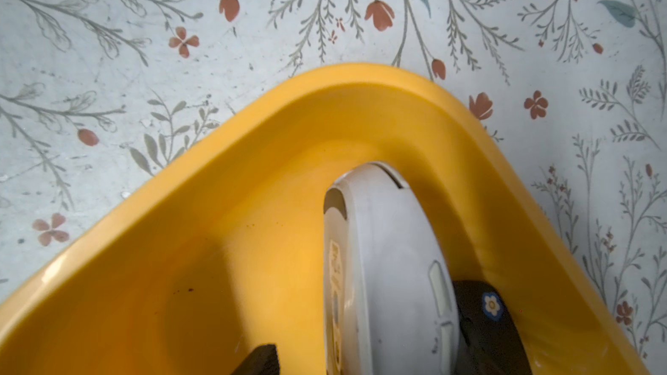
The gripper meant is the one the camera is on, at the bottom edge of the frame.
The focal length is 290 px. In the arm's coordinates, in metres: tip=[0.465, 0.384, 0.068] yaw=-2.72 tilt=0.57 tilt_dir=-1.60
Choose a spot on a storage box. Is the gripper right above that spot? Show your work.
Storage box: at (222, 155)
Going straight down, the gripper lands at: (372, 360)
Error right in the image ≈ -0.045 m
Error up in the image ≈ 0.059 m
Image right, in the arm's axes = (cos(yaw), sin(yaw)) = (cos(-2.72), sin(-2.72)) = (-0.912, -0.409)
Image up, in the arm's axes = (-sin(yaw), cos(yaw)) = (0.409, -0.912)
Move = error right × image right + error up × image up = -0.045 × (-0.912, -0.409) + 0.059 × (0.409, -0.912) = (0.065, -0.035) m
Goal = tip + move = (0.465, 0.384) + (0.065, -0.035) = (0.530, 0.349) m
Length of the move = √(0.065² + (-0.035)²) = 0.074 m
Lined up (within 0.02 m)? 0.074 ≥ 0.02, so no
